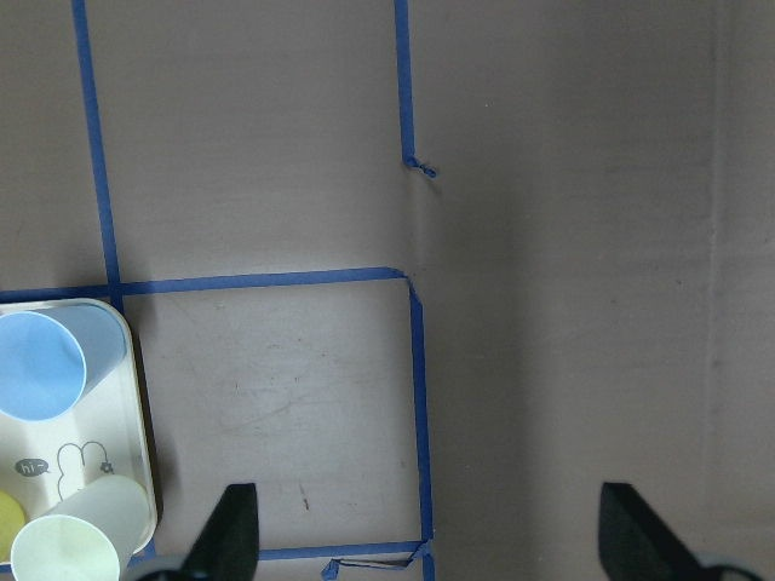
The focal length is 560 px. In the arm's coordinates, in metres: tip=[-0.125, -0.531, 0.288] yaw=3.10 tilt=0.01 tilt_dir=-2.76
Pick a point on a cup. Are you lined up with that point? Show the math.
Cup: pixel (57, 350)
Going straight down, the gripper lands at: (403, 324)
Gap right in the image: about -0.277 m
Gap up in the image: about -0.015 m
Image right, in the arm's axes = (cos(yaw), sin(yaw)) = (cos(3.10), sin(3.10)) = (-0.999, 0.042)
Image up, in the arm's axes = (-sin(yaw), cos(yaw)) = (-0.042, -0.999)
Move = gap right * image right + gap up * image up = -0.277 * (-0.999, 0.042) + (-0.015) * (-0.042, -0.999) = (0.277, 0.003) m
Goal = tip + move = (-0.125, -0.531) + (0.277, 0.003) = (0.152, -0.528) m
Distance to move = sqrt(0.277^2 + 0.003^2) = 0.277 m
Lined up (within 0.02 m)? 0.277 >= 0.02, so no
